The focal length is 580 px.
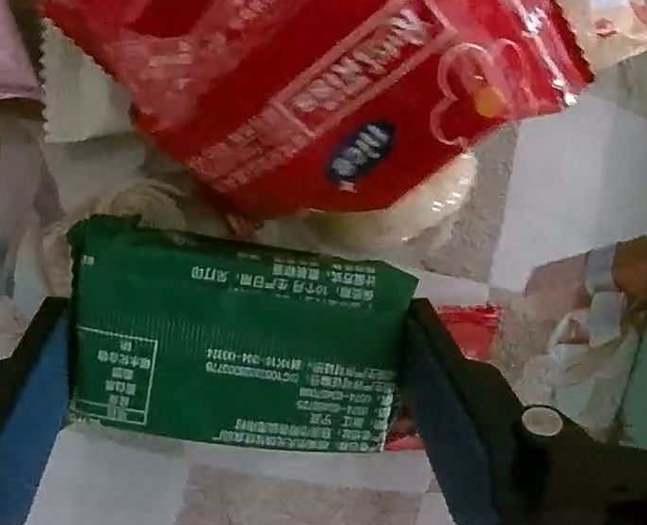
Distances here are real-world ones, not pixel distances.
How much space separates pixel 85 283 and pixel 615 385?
15.8 centimetres

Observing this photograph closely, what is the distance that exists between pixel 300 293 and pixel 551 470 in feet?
0.192

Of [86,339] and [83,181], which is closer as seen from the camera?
[86,339]

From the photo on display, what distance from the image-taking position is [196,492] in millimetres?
139

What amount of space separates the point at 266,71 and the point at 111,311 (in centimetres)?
5.6

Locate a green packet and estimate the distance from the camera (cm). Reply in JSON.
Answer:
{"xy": [236, 339], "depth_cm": 11.1}

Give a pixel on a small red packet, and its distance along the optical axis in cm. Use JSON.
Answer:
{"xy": [472, 327], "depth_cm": 14.1}

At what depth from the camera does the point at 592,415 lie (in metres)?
0.166

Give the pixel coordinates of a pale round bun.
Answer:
(387, 215)

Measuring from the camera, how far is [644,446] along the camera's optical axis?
148mm

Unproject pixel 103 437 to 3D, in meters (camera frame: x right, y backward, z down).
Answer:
(-0.053, -0.133, 0.045)

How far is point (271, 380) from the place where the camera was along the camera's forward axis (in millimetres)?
114

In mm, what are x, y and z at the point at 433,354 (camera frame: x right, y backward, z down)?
(20, -103, 17)

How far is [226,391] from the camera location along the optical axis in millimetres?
112

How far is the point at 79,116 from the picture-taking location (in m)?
0.114

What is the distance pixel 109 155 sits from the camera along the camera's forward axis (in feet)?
0.417

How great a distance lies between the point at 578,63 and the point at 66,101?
0.339 feet

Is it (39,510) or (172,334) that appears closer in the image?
(172,334)

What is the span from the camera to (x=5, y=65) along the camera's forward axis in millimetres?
100
